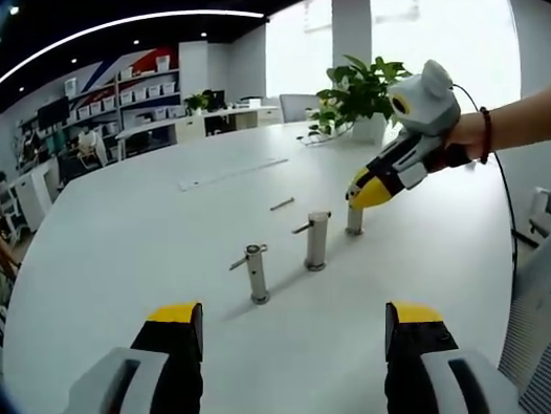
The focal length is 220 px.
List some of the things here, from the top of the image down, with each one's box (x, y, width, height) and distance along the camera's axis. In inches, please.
green potted plant: [309, 56, 103, 87]; 28.3 in
white storage bin: [156, 56, 14, 16]; 144.7 in
white storage bin: [148, 84, 13, 13]; 149.2 in
white storage bin: [134, 87, 13, 15]; 142.4 in
white storage bin: [119, 90, 14, 15]; 134.2 in
green potted plant: [184, 93, 24, 22]; 114.6 in
gray mesh chair: [280, 94, 41, 29]; 66.2 in
white desk: [115, 106, 165, 54]; 100.6 in
metal cylinder: [346, 206, 17, 30]; 11.2 in
metal pin: [292, 212, 39, 59]; 8.3 in
metal pin: [229, 244, 41, 61]; 6.8 in

